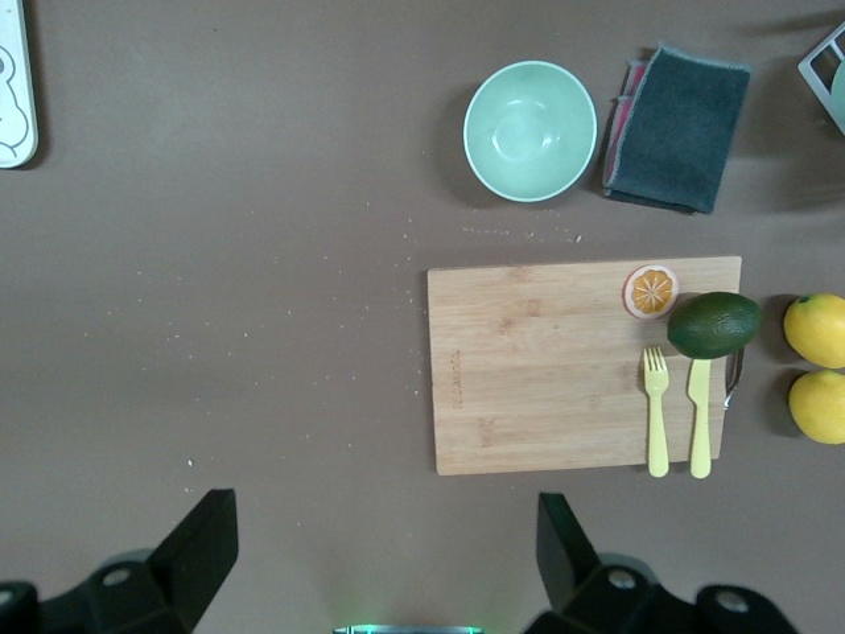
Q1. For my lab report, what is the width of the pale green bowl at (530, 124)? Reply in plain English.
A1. My estimate is 12.0 centimetres.

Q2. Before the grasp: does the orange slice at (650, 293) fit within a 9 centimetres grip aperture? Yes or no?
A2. yes

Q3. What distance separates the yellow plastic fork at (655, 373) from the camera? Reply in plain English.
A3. Roughly 54.9 centimetres from the viewpoint.

